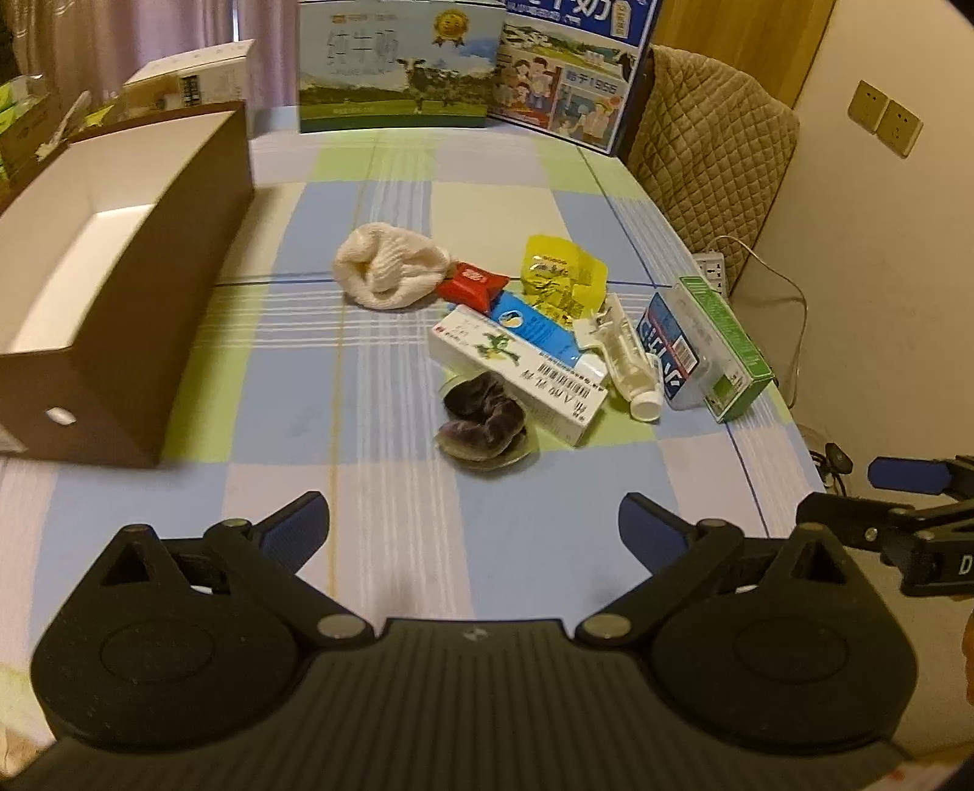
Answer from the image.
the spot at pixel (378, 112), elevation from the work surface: 1.2in
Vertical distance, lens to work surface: 9.9in
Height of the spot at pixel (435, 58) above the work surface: 4.5in
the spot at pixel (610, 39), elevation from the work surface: 7.4in
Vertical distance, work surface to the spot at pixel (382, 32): 6.1in
